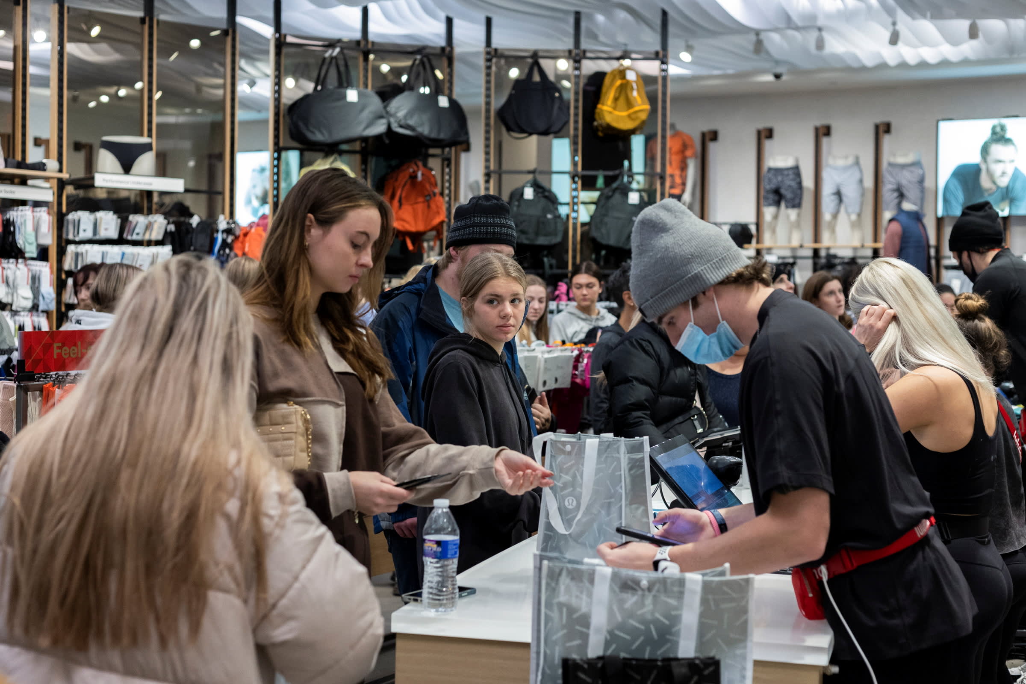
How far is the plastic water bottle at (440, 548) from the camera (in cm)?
201.6
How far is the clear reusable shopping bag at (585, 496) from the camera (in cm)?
220.7
